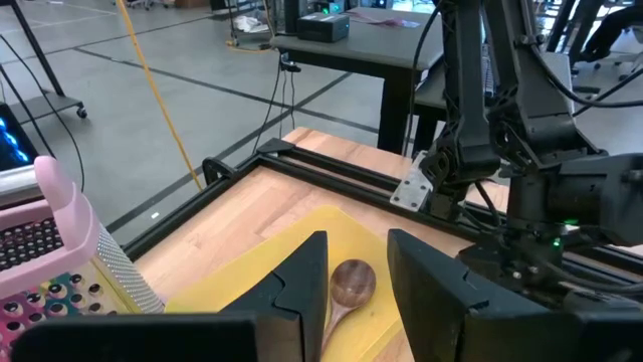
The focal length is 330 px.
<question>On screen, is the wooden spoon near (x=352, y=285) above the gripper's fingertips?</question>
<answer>no</answer>
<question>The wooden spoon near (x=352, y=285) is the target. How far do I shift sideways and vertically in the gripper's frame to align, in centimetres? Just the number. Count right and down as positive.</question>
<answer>2.5, 20.8</answer>
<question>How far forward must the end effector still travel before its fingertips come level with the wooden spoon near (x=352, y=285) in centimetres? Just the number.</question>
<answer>25.2</answer>
